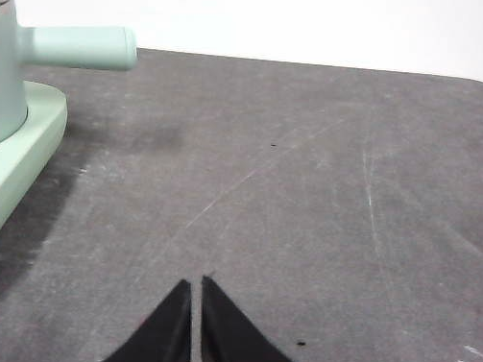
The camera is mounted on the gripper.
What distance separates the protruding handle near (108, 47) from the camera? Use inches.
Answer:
About 12.3 in.
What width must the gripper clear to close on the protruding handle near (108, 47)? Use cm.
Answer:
About 2.8 cm, judging by the image.
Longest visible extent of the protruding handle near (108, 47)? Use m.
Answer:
0.080 m end to end.
